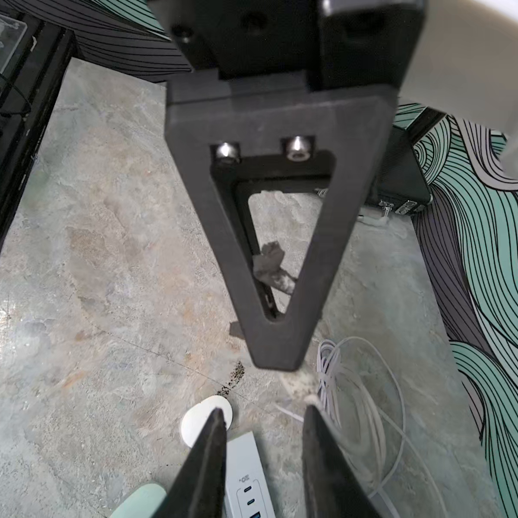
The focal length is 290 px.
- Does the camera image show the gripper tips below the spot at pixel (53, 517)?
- No.
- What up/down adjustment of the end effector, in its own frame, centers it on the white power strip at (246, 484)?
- Estimate: 10.1 in down.
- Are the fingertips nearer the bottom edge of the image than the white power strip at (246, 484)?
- No.
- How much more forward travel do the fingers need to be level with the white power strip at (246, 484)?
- About 4.5 in.
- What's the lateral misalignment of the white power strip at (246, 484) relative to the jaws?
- 0.5 in to the left, roughly.
